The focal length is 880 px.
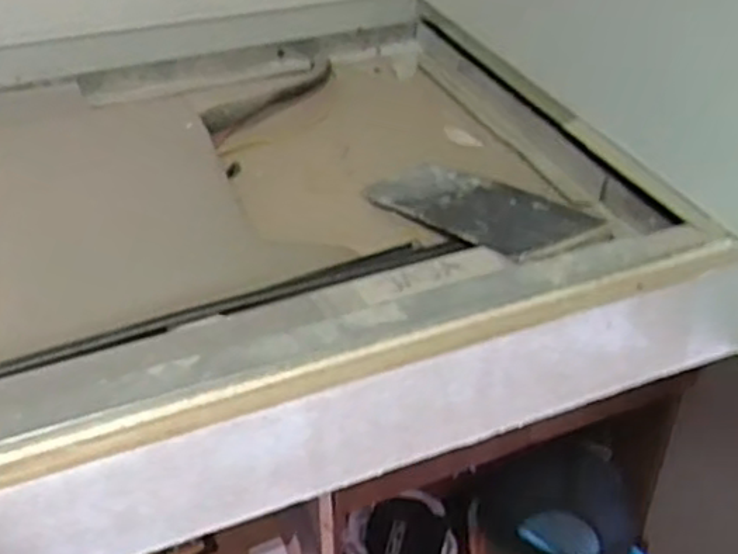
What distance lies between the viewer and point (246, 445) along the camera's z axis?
44.8 centimetres

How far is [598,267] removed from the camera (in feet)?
1.697

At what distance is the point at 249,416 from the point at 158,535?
0.271 ft

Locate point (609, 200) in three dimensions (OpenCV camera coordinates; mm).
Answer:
(178, -57, 651)

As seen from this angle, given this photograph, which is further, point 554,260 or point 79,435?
point 554,260

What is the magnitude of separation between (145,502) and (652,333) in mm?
300

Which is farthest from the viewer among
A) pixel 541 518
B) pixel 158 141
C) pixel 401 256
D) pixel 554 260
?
pixel 541 518

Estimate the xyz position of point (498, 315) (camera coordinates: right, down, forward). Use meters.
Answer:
(0.071, 0.021, 0.485)

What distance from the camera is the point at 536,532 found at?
877 millimetres

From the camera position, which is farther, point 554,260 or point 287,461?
point 554,260

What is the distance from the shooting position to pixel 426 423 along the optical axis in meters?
0.490

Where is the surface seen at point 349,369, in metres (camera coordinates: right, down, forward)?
(-0.010, 0.049, 0.470)

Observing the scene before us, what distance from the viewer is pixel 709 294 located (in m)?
0.515

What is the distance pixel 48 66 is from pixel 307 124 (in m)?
0.239

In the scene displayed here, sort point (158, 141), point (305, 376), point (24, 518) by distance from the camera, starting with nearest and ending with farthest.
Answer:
1. point (24, 518)
2. point (305, 376)
3. point (158, 141)

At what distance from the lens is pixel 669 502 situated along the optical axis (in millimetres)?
1568

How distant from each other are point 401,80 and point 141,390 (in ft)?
1.535

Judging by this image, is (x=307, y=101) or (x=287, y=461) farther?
(x=307, y=101)

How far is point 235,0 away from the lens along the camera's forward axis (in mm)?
799

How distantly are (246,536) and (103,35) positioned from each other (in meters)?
0.739

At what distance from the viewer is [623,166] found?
0.604 metres

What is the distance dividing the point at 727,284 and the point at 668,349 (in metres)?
0.051

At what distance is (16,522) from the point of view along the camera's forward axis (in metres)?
0.420
